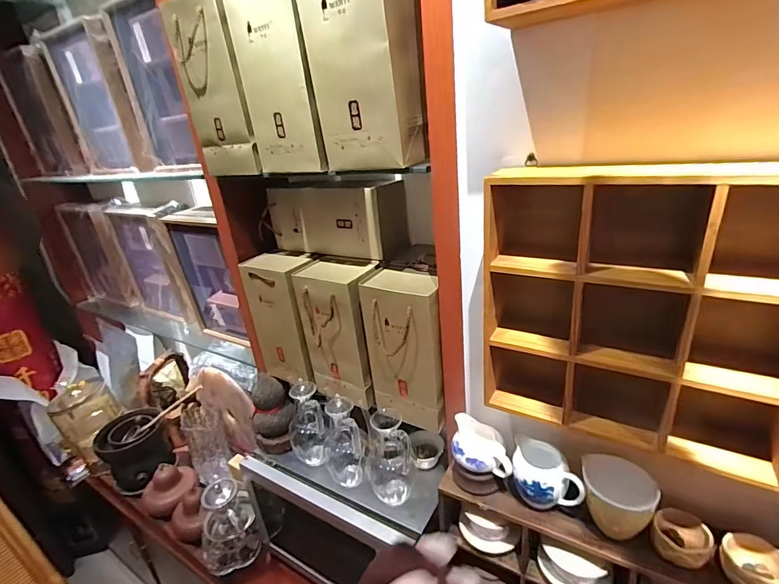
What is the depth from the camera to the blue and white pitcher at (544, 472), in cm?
55.5
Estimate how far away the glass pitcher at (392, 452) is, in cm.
72.3
